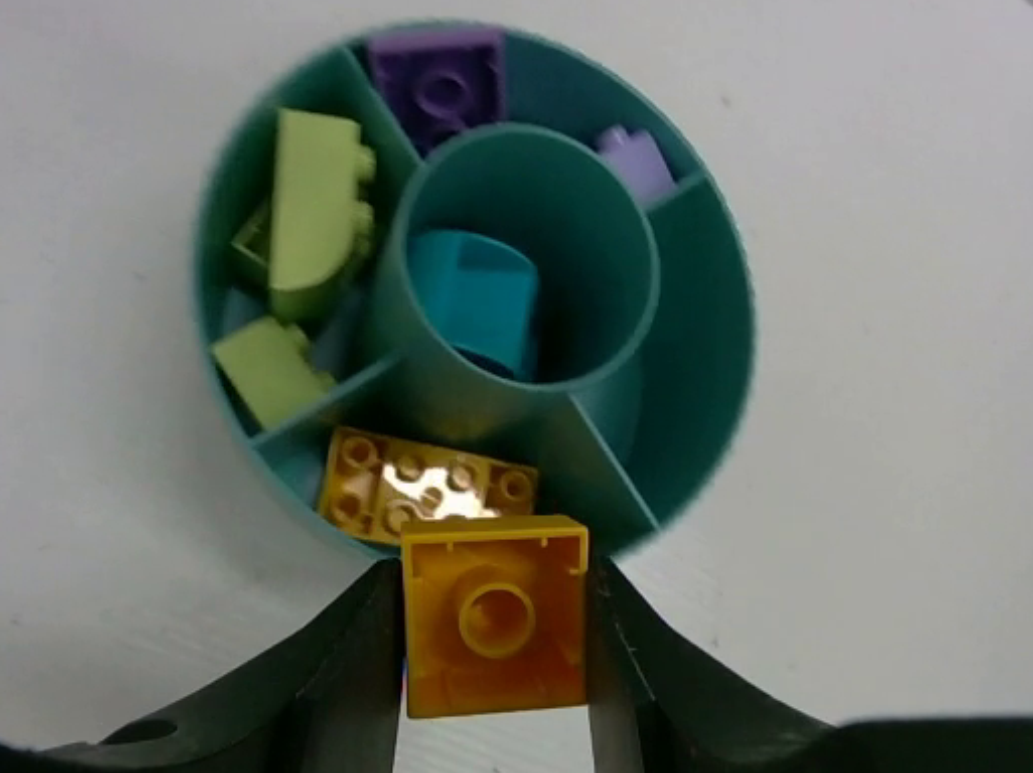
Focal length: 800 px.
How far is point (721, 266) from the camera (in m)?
0.234
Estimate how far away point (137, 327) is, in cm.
26.2
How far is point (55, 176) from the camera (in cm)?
25.9
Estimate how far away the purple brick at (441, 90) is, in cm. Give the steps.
True size ≈ 3.1 cm
Endpoints: (382, 94), (502, 87)
Apparent size = sqrt((502 - 382)^2 + (94 - 87)^2) = 120 px
Distance = focal length * true size / apparent size = 800 * 3.1 / 120 = 20.7 cm
